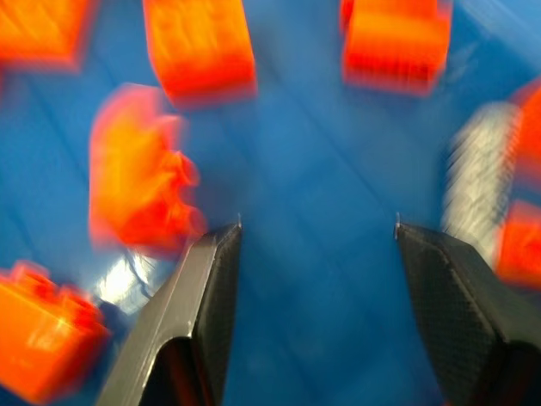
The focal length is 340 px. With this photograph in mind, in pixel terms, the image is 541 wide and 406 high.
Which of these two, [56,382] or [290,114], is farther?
[290,114]

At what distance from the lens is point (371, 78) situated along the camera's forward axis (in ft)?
0.39

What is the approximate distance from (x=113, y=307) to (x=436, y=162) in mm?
110

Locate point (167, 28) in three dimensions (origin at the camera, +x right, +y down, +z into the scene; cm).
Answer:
(-3.2, -5.5, 10.6)

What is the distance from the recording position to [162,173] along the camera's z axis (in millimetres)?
88

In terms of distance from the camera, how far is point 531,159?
0.10m

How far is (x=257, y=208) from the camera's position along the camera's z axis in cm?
10.8

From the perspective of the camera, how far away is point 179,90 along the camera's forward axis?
0.369 ft

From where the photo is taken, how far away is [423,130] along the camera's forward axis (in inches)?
4.47

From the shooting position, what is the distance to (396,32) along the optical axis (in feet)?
0.35

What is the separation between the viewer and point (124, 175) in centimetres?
8.7

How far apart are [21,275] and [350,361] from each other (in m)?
0.09

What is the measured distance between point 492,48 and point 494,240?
72 millimetres

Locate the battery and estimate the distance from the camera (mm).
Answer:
(472, 185), 100 mm

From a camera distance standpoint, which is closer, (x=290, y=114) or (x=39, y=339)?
(x=39, y=339)

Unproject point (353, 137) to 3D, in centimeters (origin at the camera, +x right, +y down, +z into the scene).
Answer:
(2.8, -2.2, 11.5)

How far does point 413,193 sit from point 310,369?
0.06m

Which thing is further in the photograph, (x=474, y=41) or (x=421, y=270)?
(x=474, y=41)
